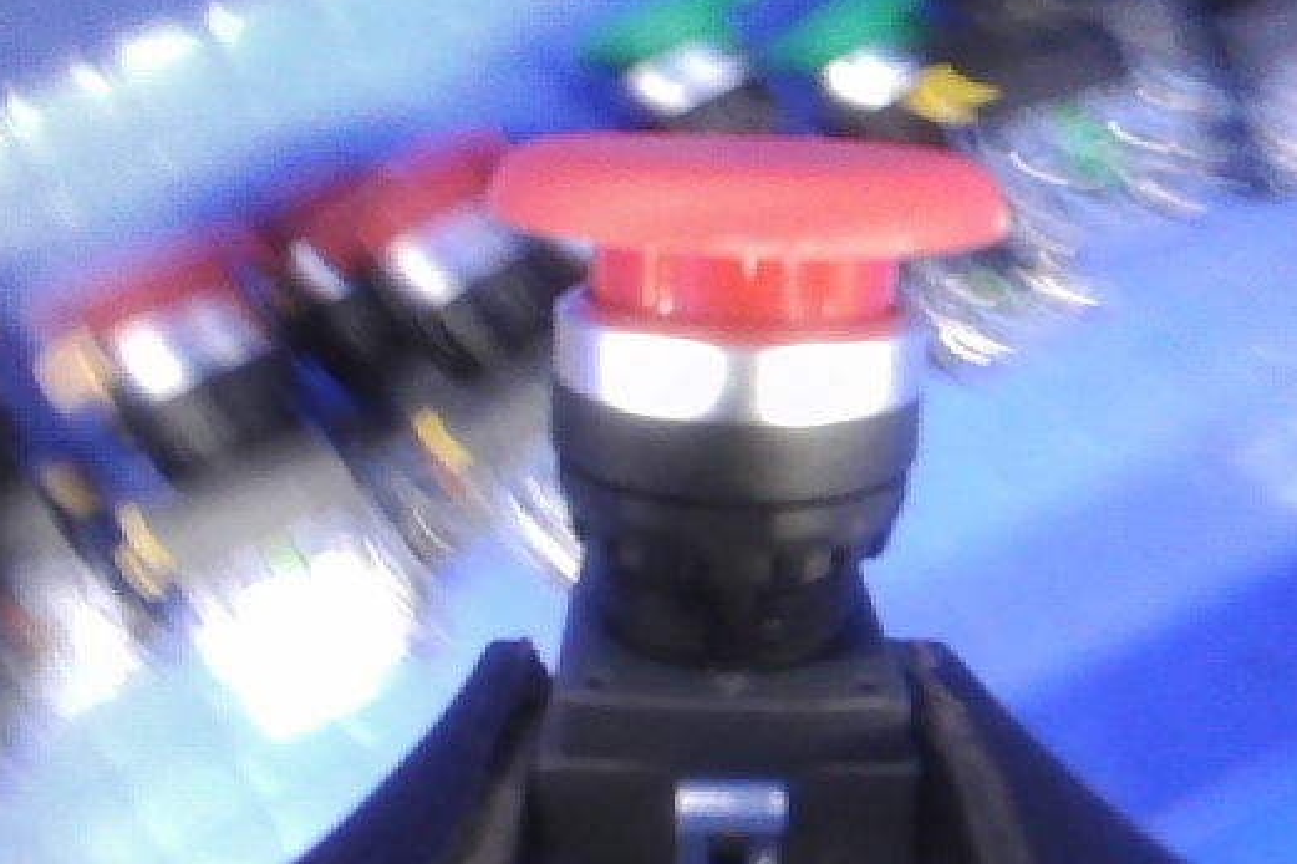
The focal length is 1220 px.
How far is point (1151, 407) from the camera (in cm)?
28.2
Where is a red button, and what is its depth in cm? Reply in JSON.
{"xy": [740, 232], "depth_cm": 8.0}
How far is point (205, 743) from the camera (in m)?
0.260
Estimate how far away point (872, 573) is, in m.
0.279
